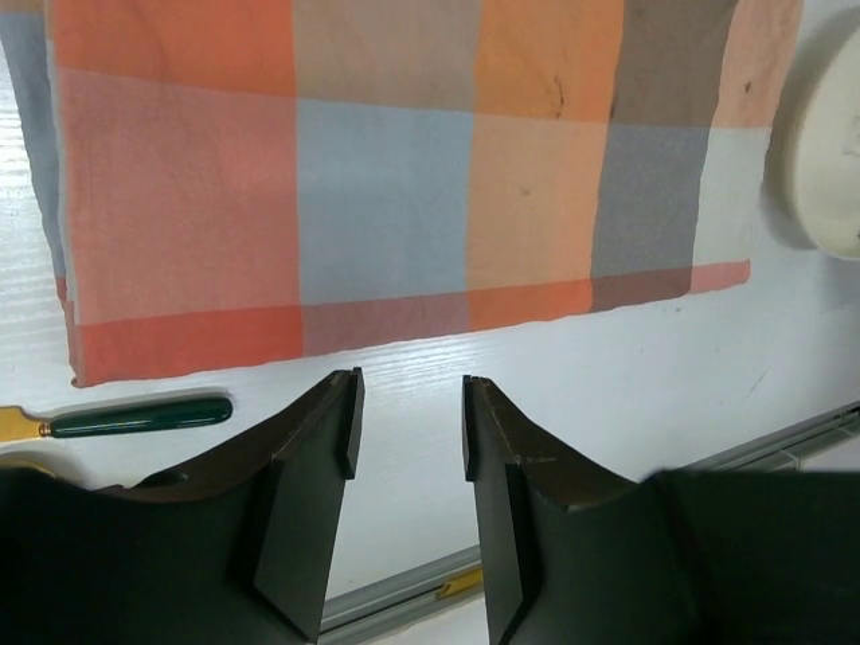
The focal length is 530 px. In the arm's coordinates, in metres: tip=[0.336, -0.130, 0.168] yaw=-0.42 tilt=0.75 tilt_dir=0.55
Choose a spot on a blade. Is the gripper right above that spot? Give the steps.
Blade: at (16, 429)
Where the gripper would land: (288, 286)
Error right in the picture ≈ -0.129 m
Error up in the picture ≈ -0.057 m
Picture right, in the arm's axes = (cos(yaw), sin(yaw)) = (cos(-0.42), sin(-0.42)) = (0.913, -0.408)
Picture up, in the arm's axes = (-sin(yaw), cos(yaw)) = (0.408, 0.913)
Move = error right × picture right + error up × picture up = -0.129 × (0.913, -0.408) + (-0.057) × (0.408, 0.913) = (-0.141, 0.001) m
Target = tip + move = (0.336, -0.130) + (-0.141, 0.001) = (0.195, -0.129) m
Distance to move = √((-0.141)² + 0.001²) = 0.141 m
Lined up (within 0.02 m)? 0.141 ≥ 0.02, so no
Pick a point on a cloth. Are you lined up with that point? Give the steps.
Cloth: at (300, 178)
Where the gripper would land: (288, 286)
Error right in the picture ≈ 0.009 m
Error up in the picture ≈ 0.056 m
Picture right, in the arm's axes = (cos(yaw), sin(yaw)) = (cos(-0.42), sin(-0.42)) = (0.913, -0.408)
Picture up, in the arm's axes = (-sin(yaw), cos(yaw)) = (0.408, 0.913)
Move = error right × picture right + error up × picture up = 0.009 × (0.913, -0.408) + 0.056 × (0.408, 0.913) = (0.031, 0.047) m
Target = tip + move = (0.336, -0.130) + (0.031, 0.047) = (0.367, -0.083) m
Distance to move = √(0.031² + 0.047²) = 0.056 m
Lined up (within 0.02 m)? 0.056 ≥ 0.02, so no
